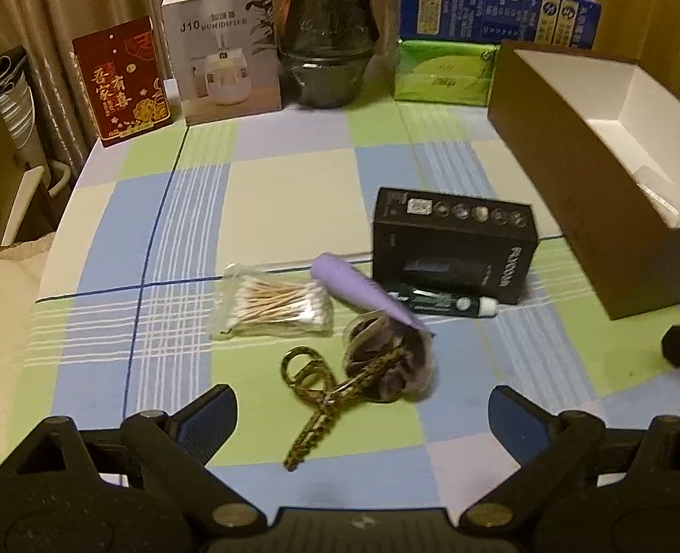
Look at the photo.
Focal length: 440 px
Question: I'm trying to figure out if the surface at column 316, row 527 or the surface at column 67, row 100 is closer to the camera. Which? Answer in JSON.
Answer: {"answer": "surface at column 316, row 527"}

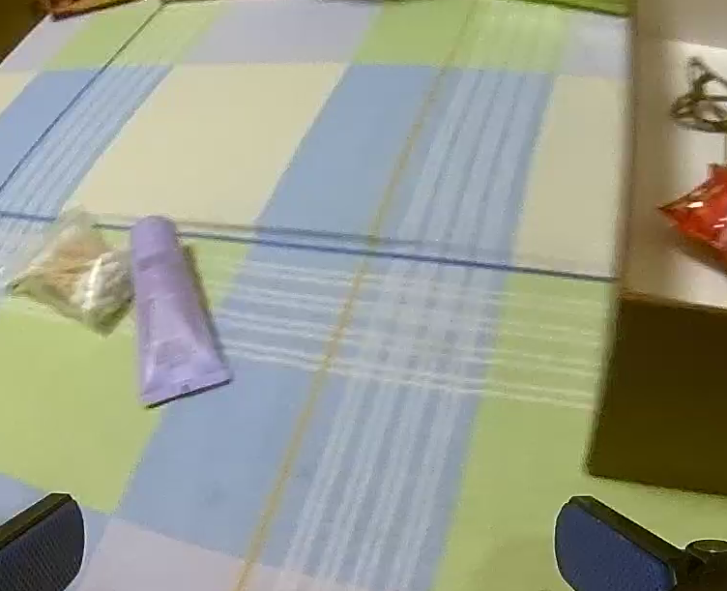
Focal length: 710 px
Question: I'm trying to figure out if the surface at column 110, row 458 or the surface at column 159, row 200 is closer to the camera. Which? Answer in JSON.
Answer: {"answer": "surface at column 110, row 458"}

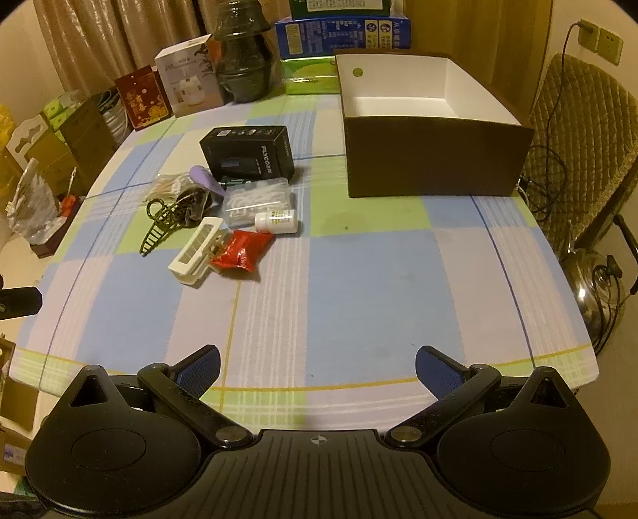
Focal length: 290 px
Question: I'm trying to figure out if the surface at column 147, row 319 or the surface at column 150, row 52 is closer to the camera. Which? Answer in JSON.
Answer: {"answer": "surface at column 147, row 319"}

